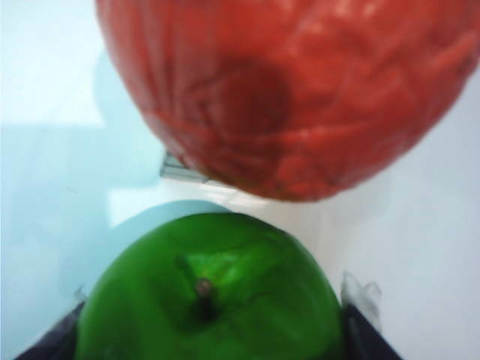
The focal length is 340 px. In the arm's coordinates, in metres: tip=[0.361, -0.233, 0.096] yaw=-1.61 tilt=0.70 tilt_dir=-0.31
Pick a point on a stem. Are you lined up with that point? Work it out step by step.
Stem: at (202, 286)
Where the gripper would land, going straight down: (213, 317)
Error right in the picture ≈ -0.003 m
Error up in the picture ≈ 0.009 m
Picture right, in the arm's axes = (cos(yaw), sin(yaw)) = (cos(-1.61), sin(-1.61)) = (-0.039, -0.999)
Picture up, in the arm's axes = (-sin(yaw), cos(yaw)) = (0.999, -0.039)
Move = error right × picture right + error up × picture up = -0.003 × (-0.039, -0.999) + 0.009 × (0.999, -0.039) = (0.009, 0.003) m
New position = tip + move = (0.361, -0.233) + (0.009, 0.003) = (0.370, -0.230) m
Distance to move = √(0.009² + 0.003²) = 0.009 m
Lined up (within 0.02 m)? 0.009 < 0.02, so yes
